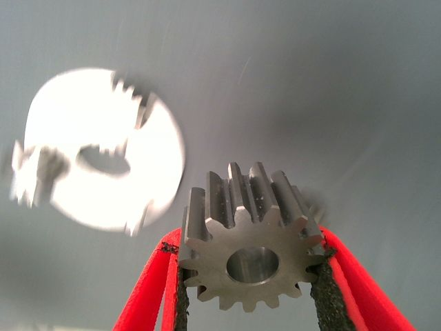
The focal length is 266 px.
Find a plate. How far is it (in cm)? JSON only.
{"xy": [103, 148], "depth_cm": 22.4}
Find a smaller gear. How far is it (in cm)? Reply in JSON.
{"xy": [251, 259], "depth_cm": 8.3}
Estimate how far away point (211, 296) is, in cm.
8.2
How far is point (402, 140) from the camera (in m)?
0.23
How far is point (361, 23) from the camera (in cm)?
19.0
